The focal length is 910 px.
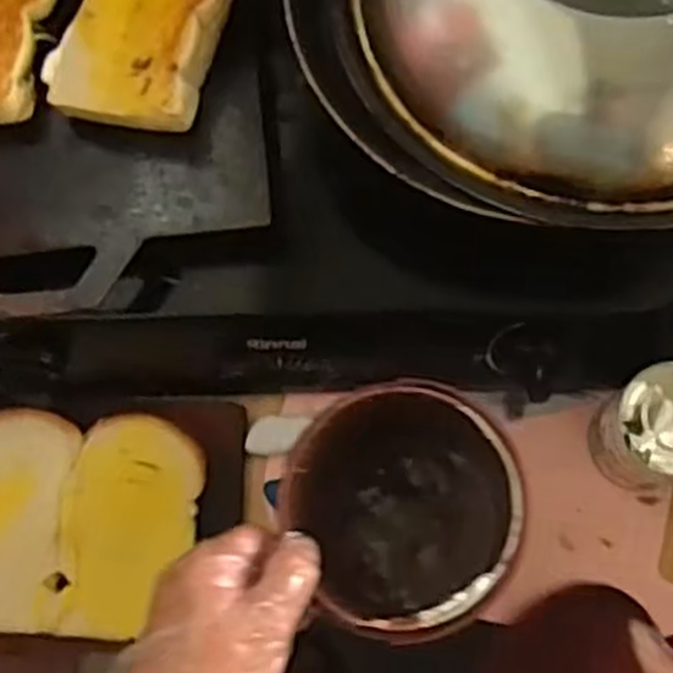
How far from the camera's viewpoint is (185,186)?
57.4cm

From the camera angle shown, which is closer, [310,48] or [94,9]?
[310,48]

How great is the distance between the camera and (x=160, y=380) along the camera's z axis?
67.4 cm

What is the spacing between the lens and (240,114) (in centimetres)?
58.9

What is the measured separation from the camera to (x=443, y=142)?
0.50 meters

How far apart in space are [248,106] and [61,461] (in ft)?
0.93

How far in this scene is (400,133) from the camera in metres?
0.50

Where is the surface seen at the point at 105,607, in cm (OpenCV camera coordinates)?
(-15.8, 18.7, 63.8)

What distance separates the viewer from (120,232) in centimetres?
57.1

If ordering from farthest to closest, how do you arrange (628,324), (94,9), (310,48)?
(628,324) > (94,9) > (310,48)

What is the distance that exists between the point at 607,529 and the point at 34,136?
0.48m

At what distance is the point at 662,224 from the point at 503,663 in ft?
1.00

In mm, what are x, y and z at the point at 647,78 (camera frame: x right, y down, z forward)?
(185, -153, 532)

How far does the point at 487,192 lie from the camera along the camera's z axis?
49.2cm

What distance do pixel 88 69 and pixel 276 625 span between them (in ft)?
1.16

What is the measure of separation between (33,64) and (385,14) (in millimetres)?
229

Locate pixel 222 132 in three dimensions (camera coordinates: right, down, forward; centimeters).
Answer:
(-7.1, -13.0, 58.8)

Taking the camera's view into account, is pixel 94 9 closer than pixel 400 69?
No

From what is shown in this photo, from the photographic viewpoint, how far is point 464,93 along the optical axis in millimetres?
533

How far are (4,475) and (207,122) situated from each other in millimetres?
286

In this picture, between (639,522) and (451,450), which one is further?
(639,522)

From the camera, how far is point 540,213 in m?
0.49

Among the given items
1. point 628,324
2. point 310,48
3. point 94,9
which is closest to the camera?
point 310,48
